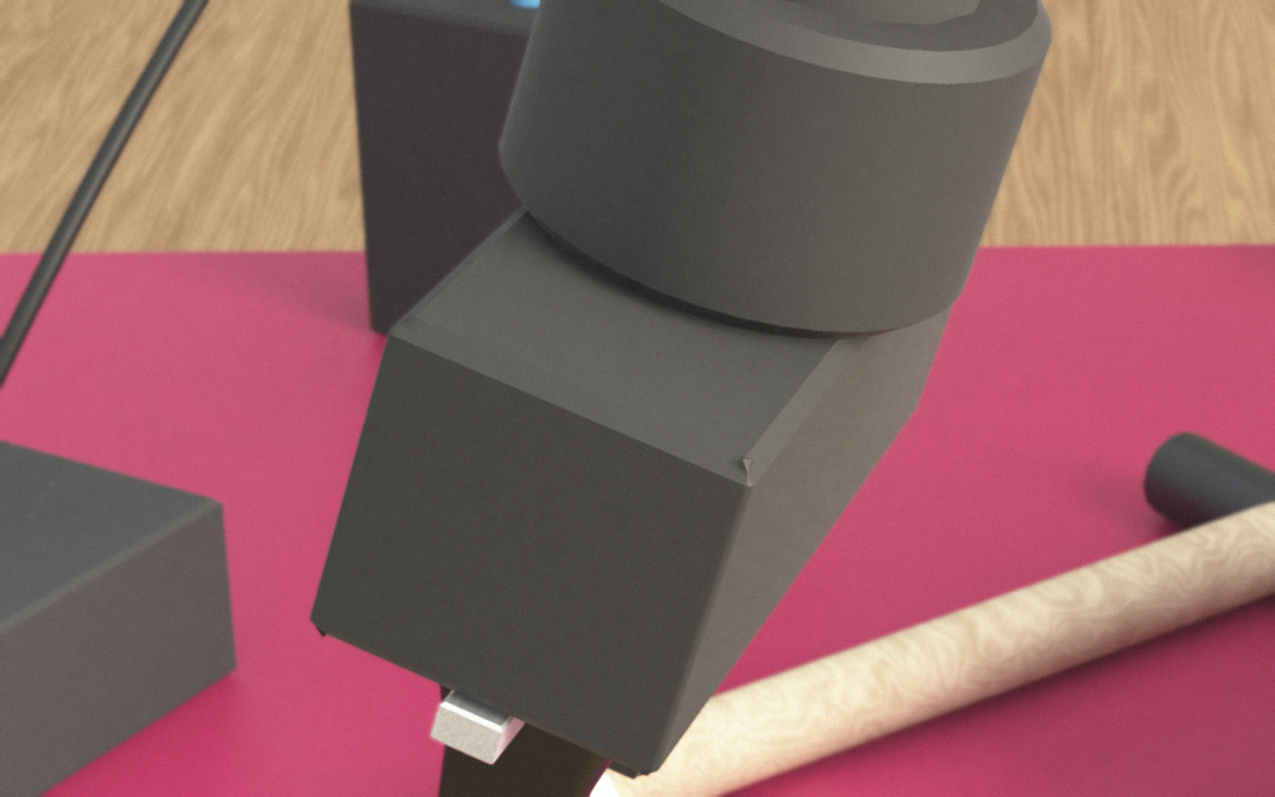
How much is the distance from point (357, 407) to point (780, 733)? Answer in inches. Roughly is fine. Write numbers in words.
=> eleven inches
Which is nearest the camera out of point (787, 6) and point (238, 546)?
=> point (787, 6)
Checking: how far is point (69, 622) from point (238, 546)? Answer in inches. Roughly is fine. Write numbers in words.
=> six inches
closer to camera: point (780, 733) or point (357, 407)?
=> point (780, 733)
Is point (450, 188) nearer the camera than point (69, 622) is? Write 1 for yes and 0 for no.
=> 0
